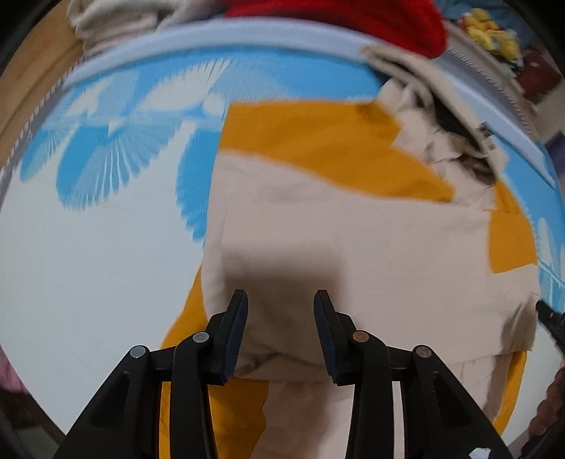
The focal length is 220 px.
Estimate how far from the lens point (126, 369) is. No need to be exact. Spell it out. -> fifty-four millimetres
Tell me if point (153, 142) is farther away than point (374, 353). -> yep
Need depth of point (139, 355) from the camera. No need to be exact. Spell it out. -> sixty-two millimetres
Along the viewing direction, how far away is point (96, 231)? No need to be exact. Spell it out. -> one hundred eighty-nine millimetres
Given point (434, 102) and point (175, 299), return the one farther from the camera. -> point (434, 102)
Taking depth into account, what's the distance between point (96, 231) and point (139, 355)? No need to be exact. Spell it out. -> two hundred fifteen millimetres
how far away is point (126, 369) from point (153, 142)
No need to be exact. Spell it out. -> two hundred sixty-three millimetres
